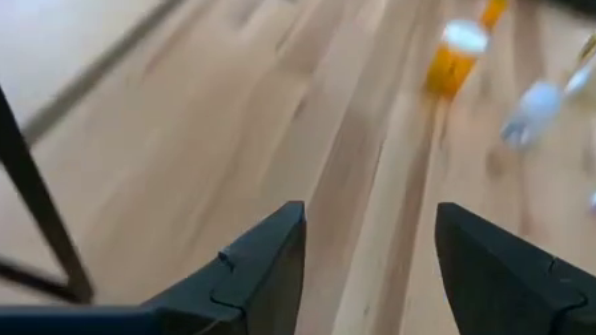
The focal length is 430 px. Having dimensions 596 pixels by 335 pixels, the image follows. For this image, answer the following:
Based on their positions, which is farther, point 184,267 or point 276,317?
point 184,267

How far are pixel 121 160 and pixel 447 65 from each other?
1.022 ft

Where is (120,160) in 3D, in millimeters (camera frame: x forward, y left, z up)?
(336, 132, 6)

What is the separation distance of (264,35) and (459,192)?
259 mm

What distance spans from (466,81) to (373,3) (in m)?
0.164

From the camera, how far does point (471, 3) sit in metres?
0.586

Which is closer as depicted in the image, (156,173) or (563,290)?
(563,290)

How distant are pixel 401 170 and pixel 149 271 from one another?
8.39 inches

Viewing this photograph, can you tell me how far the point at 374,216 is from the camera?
13.35 inches

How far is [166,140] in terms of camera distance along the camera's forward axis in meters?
0.355

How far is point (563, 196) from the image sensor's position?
1.263 ft

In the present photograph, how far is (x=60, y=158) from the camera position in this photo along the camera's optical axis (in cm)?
32.8

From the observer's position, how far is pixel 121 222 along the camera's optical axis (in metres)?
0.304

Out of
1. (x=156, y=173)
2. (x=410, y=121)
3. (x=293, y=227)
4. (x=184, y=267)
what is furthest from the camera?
(x=410, y=121)

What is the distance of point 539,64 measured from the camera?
51.7 cm

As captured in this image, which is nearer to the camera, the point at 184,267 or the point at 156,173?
the point at 184,267

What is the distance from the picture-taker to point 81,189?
315 millimetres

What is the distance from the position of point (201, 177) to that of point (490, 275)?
0.284 m

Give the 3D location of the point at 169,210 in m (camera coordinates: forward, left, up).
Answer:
(0.315, 0.090, -0.030)

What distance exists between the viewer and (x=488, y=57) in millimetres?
509

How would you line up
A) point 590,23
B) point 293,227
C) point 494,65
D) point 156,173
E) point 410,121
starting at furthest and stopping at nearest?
point 590,23 → point 494,65 → point 410,121 → point 156,173 → point 293,227

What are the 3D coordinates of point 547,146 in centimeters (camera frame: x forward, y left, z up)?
(42.4, -26.0, 2.1)

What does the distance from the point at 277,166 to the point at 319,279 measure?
0.101m
